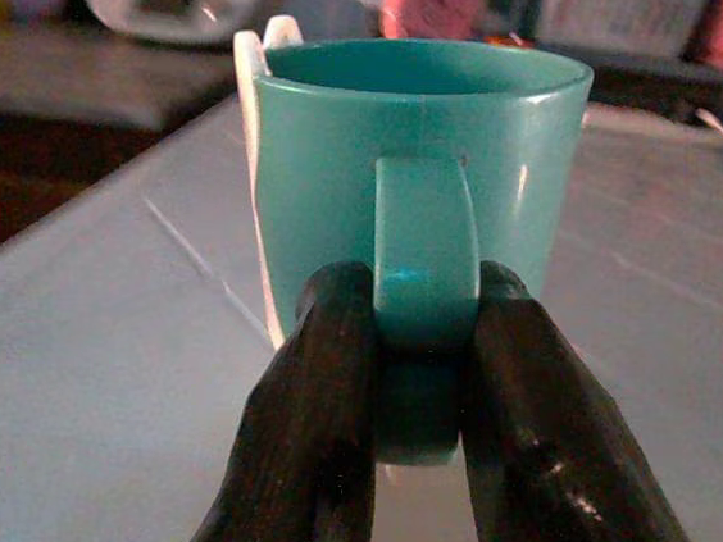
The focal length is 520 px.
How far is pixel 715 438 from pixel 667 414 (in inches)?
0.64

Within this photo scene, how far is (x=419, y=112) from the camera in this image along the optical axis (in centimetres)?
8.9

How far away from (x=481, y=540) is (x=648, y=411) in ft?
0.513

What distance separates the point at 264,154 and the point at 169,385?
0.100 meters

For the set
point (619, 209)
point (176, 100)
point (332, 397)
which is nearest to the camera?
point (332, 397)

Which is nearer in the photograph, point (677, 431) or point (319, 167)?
point (319, 167)

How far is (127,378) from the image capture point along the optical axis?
174mm

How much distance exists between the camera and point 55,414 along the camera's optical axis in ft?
0.516

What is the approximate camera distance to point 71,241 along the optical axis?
0.816 ft

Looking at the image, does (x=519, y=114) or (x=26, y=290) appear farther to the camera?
(x=26, y=290)

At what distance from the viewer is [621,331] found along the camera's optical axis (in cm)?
24.9

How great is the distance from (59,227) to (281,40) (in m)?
0.177

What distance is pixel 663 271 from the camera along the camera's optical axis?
32.1 cm

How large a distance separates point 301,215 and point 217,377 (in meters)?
0.094

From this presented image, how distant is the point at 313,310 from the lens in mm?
75

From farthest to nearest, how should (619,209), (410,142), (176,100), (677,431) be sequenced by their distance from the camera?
(176,100) → (619,209) → (677,431) → (410,142)

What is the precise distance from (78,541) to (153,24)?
85.2 cm

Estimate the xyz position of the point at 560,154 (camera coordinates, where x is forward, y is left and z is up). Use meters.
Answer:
(0.113, -0.044, 0.026)

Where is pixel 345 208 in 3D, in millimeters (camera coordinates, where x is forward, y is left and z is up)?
(101, 3, 12)

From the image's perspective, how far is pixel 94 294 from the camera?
0.214m

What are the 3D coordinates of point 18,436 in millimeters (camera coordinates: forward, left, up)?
(149, 99, -48)

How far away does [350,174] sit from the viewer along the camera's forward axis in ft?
0.319

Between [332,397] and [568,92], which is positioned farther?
[568,92]
